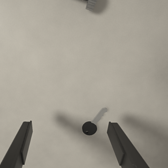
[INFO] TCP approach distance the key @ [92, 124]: 30 mm
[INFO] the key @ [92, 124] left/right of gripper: right
